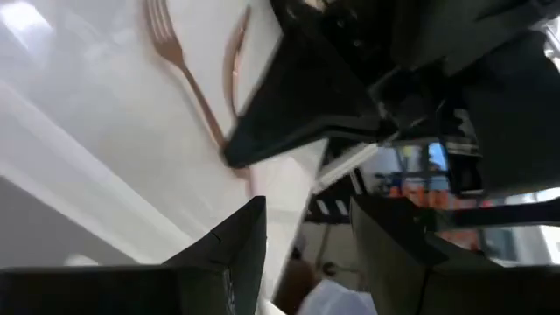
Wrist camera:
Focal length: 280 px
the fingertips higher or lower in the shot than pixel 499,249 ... Higher
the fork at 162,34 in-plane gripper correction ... Left by 4.2 inches, then up by 2.9 inches
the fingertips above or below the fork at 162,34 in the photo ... Below
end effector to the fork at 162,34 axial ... 5.8 inches
